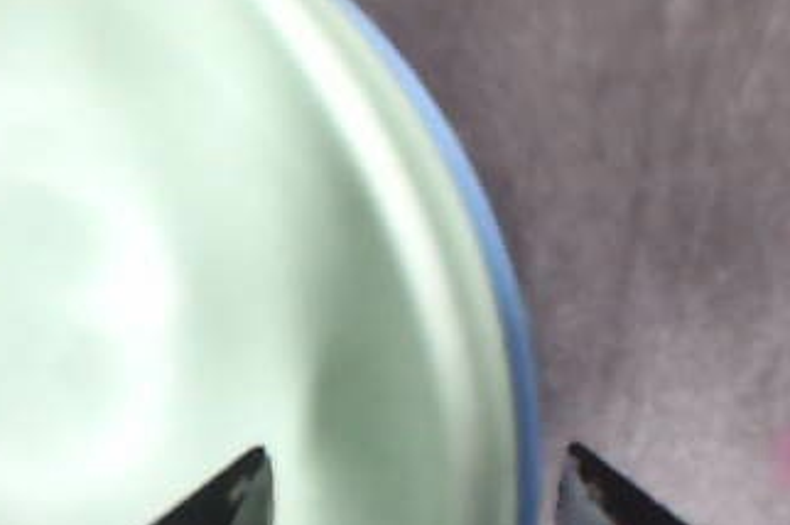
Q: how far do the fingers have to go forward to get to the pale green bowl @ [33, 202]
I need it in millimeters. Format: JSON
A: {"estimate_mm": 55}
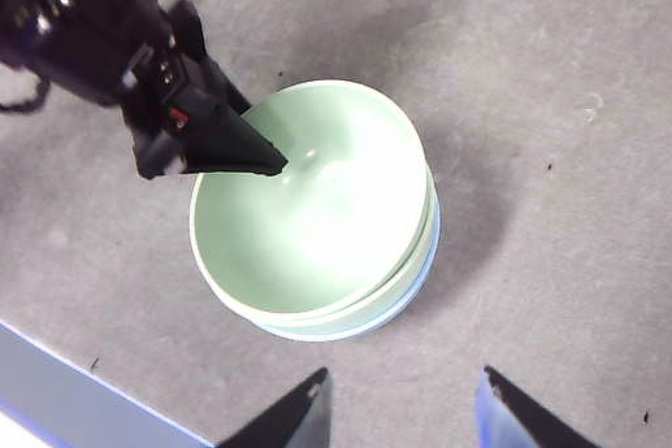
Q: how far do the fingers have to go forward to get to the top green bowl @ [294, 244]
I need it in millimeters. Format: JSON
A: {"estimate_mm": 233}
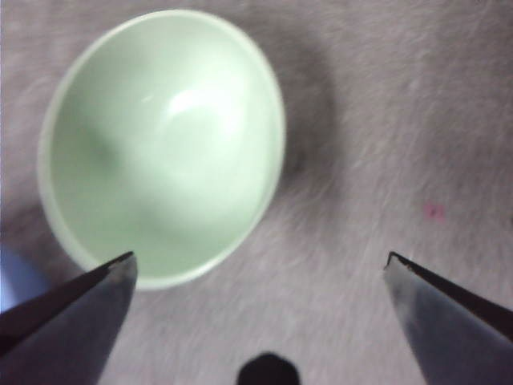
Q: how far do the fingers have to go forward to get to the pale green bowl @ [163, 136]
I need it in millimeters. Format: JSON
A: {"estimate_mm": 124}
